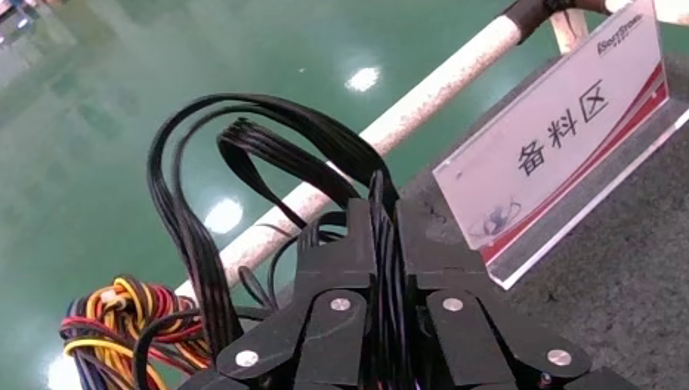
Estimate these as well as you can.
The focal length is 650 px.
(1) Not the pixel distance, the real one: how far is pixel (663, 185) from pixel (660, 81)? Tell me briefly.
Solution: Measured point to point, pixel (663, 185) and pixel (660, 81) are 9.0 cm apart.
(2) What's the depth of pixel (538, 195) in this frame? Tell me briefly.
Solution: Looking through the camera, pixel (538, 195) is about 50.2 cm away.
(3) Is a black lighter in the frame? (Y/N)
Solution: N
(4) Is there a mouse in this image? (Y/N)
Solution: N
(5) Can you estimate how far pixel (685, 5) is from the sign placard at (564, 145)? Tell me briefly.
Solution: The sign placard at (564, 145) and pixel (685, 5) sit about 15.1 cm from each other.
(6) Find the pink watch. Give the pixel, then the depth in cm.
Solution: There isn't a pink watch in this view.
